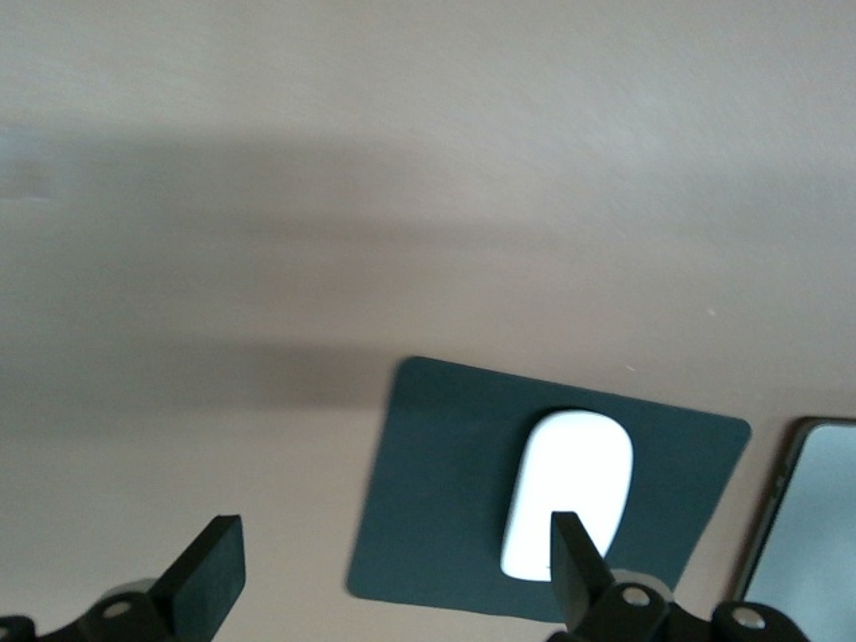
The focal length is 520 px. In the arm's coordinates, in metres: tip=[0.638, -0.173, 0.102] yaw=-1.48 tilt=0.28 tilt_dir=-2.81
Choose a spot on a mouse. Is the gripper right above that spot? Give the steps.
Mouse: at (578, 454)
Where the gripper would land: (397, 372)
Error right in the image ≈ 0.094 m
Error up in the image ≈ -0.043 m
Image right, in the arm's axes = (cos(yaw), sin(yaw)) = (cos(-1.48), sin(-1.48)) = (0.091, -0.996)
Image up, in the arm's axes = (-sin(yaw), cos(yaw)) = (0.996, 0.091)
Move = error right * image right + error up * image up = 0.094 * (0.091, -0.996) + (-0.043) * (0.996, 0.091) = (-0.034, -0.098) m
New position = tip + move = (0.638, -0.173) + (-0.034, -0.098) = (0.604, -0.271) m
Distance to move = sqrt((-0.034)^2 + (-0.098)^2) = 0.104 m
Lined up (within 0.02 m)? 0.104 >= 0.02, so no
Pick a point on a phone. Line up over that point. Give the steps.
Phone: at (800, 569)
Where the gripper would land: (397, 372)
Error right in the image ≈ 0.247 m
Error up in the image ≈ -0.143 m
Image right, in the arm's axes = (cos(yaw), sin(yaw)) = (cos(-1.48), sin(-1.48)) = (0.091, -0.996)
Image up, in the arm's axes = (-sin(yaw), cos(yaw)) = (0.996, 0.091)
Move = error right * image right + error up * image up = 0.247 * (0.091, -0.996) + (-0.143) * (0.996, 0.091) = (-0.120, -0.259) m
New position = tip + move = (0.638, -0.173) + (-0.120, -0.259) = (0.518, -0.432) m
Distance to move = sqrt((-0.120)^2 + (-0.259)^2) = 0.285 m
Lined up to begin with (within 0.02 m)? 0.285 >= 0.02, so no
